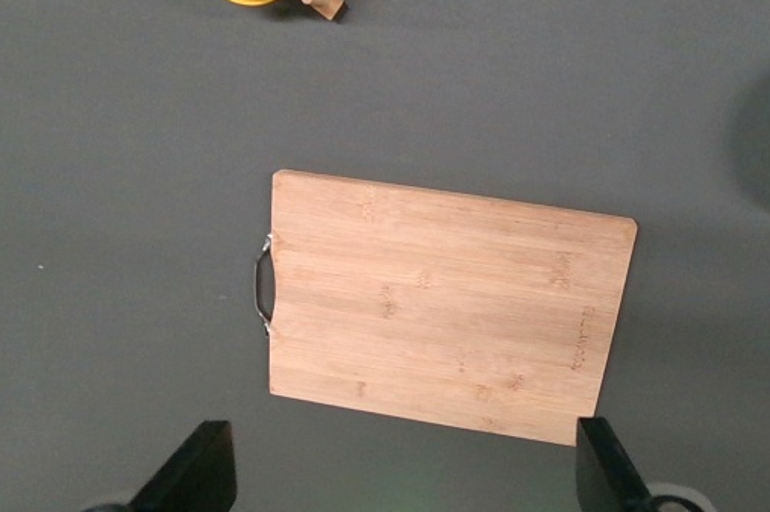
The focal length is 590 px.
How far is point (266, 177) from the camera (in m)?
0.55
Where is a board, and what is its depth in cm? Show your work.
Location: (444, 308)
Endpoints: (274, 282), (613, 334)
Apparent size = √((613 - 274)² + (334 - 282)²) = 343 px
Actual size ≈ 32.7 cm
Depth = focal length · actual size / apparent size = 590 · 32.7 / 343 = 56.2 cm
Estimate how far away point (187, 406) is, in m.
0.64
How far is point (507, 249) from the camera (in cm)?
53.3
